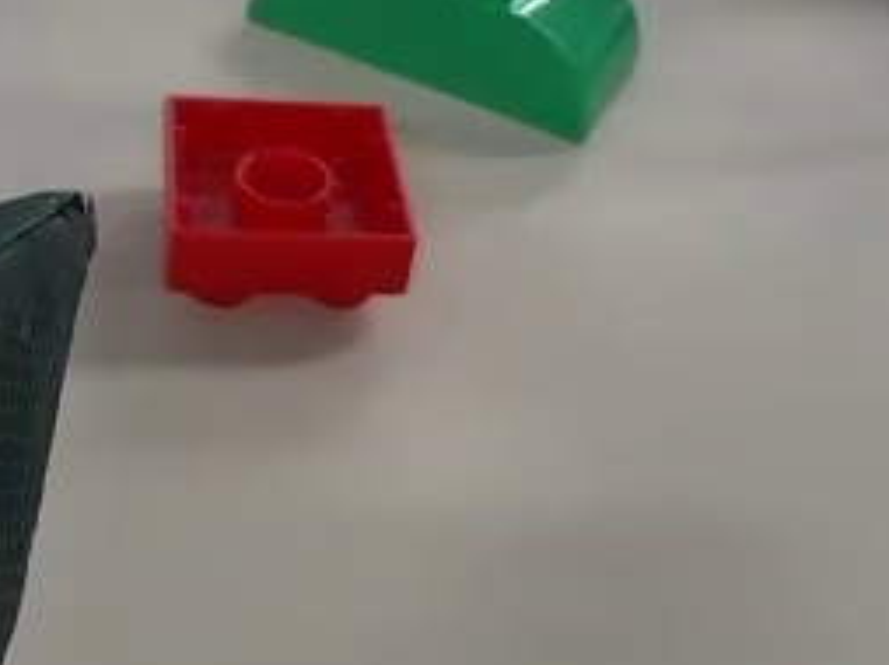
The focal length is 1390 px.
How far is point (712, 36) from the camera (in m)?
0.272
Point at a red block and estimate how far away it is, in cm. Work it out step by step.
Location: (292, 208)
Endpoints: (169, 203), (407, 203)
Size in the image = 407 - 169 = 238 px
True size ≈ 3.1 cm
Distance = focal length * true size / size in the image = 1390 * 3.1 / 238 = 18.1 cm
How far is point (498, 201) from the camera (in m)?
0.215
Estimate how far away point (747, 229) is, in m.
0.220
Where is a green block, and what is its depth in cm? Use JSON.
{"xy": [470, 1], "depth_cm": 22.8}
